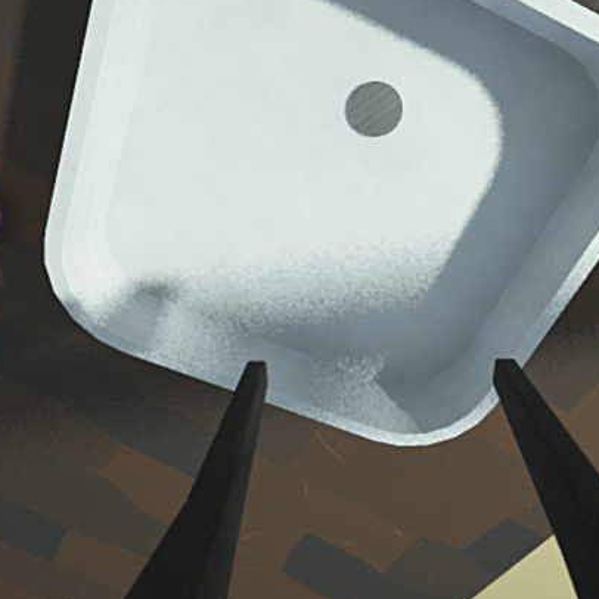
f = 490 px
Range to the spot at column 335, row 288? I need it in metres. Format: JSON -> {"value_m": 0.241}
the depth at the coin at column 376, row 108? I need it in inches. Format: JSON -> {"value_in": 7.8}
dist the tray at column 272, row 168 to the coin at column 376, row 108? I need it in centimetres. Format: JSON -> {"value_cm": 5.3}
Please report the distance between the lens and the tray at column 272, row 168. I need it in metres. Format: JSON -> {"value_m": 0.217}
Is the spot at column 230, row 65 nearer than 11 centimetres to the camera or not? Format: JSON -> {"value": false}
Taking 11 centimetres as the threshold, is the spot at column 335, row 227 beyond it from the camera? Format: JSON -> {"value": true}
